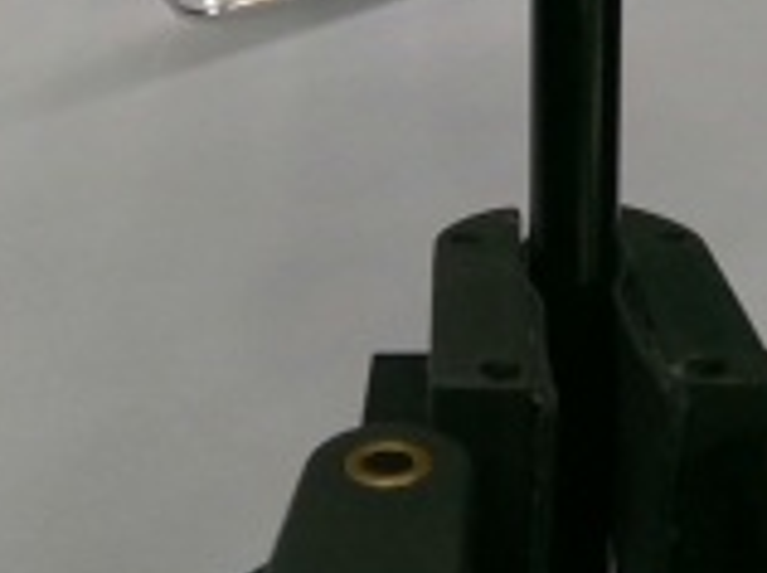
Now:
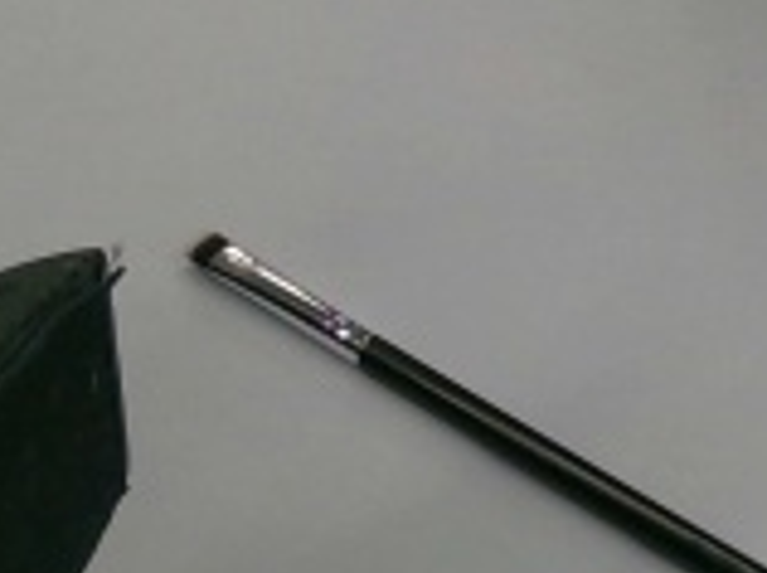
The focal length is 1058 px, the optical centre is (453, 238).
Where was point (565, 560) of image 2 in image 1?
out of view
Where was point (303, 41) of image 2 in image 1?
out of view
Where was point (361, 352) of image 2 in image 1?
out of view
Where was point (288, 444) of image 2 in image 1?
out of view
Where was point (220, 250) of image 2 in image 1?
out of view
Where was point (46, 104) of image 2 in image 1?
out of view
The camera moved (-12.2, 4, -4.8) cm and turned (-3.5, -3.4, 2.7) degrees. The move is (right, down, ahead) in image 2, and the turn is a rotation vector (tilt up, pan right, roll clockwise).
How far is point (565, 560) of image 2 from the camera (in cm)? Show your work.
Same point in image 1: out of view, so can't triangulate
Depth ~ 18.9 cm
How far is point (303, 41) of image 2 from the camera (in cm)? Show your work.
Same point in image 1: out of view, so can't triangulate
Depth ~ 28.2 cm
